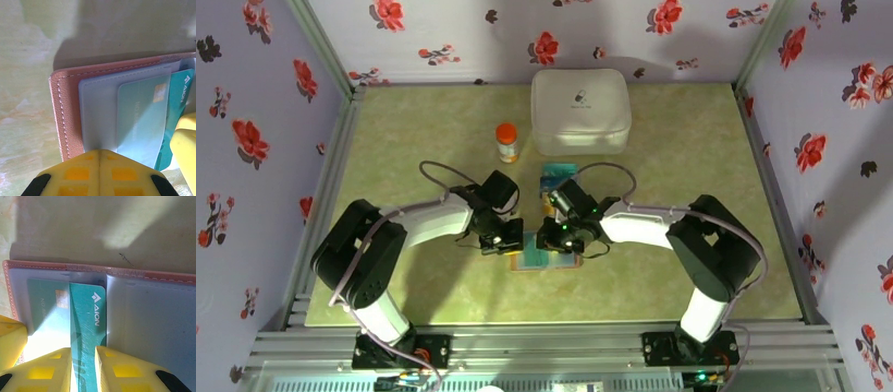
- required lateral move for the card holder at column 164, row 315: right
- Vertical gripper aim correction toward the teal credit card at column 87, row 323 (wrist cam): up
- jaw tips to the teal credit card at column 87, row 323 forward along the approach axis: 0.7 cm
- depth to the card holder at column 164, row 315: 7.2 cm
